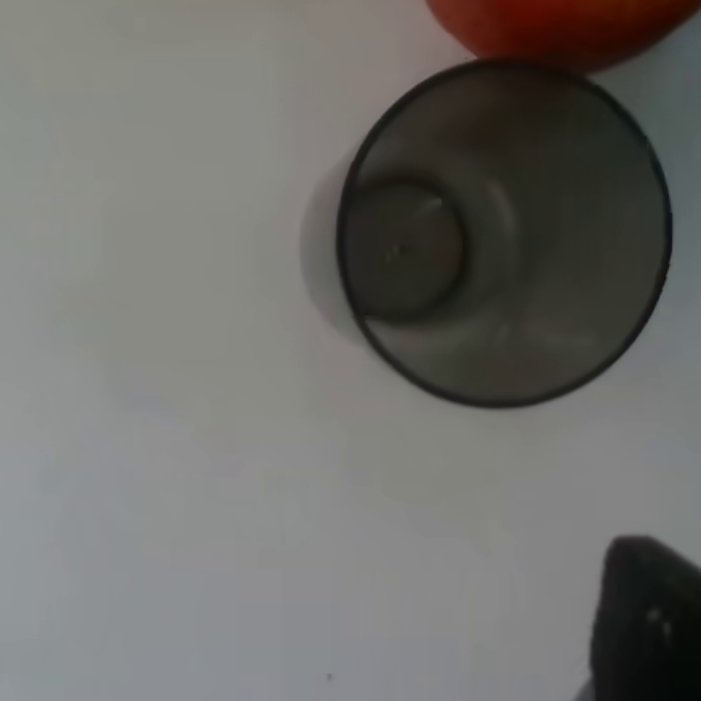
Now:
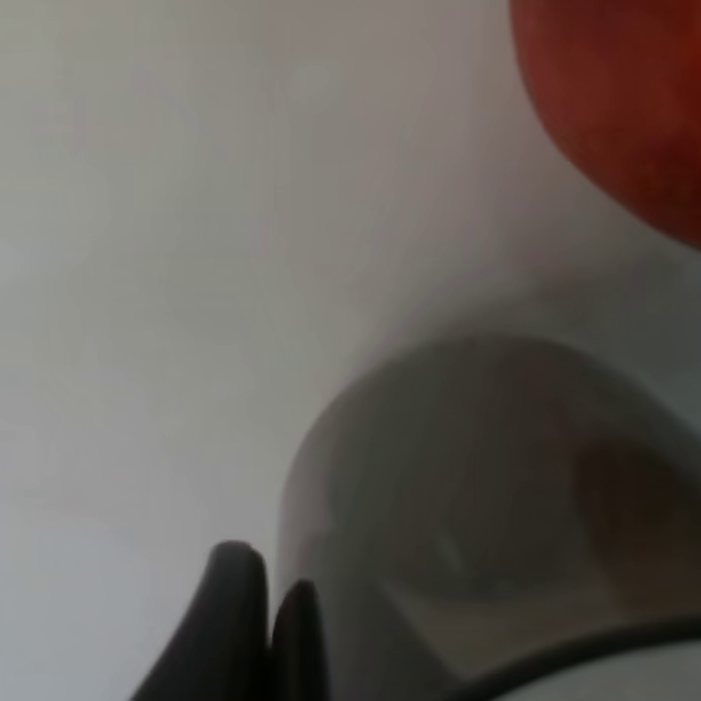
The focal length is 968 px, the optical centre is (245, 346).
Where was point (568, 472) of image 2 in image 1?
[455, 255]
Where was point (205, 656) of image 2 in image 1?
on the gripper
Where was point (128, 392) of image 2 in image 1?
[196, 204]
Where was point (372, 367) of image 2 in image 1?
[337, 190]
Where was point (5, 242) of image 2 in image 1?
[129, 114]
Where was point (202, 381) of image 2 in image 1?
[239, 197]
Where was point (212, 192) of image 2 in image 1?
[244, 87]
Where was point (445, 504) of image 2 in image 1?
[383, 275]
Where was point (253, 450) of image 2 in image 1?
[269, 240]
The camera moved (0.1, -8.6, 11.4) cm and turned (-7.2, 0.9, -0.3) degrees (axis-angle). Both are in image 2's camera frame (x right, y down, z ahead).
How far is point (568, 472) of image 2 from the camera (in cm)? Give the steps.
Match in image 1: (455, 255)
Lens distortion: small
With the camera's turn undone = (455, 255) rotated by (7.2, -0.9, 0.3) degrees = (444, 132)
Shift in y = 132 - 472 = -340 px
Pixels from centre = 132 - 346 = -214 px
Depth = (focal length * move down - pixels from centre * move ahead) / shift = (968 * (-8.6) - (-214) * 11.4) / (-340) = (-8324.8 - (-2439.6)) / (-340) = -5885.2 / (-340) = 17.3 cm
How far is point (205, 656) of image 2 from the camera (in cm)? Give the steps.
Match in image 1: it moves with the camera, so can't triangulate
Depth by eye ~ 9.2 cm
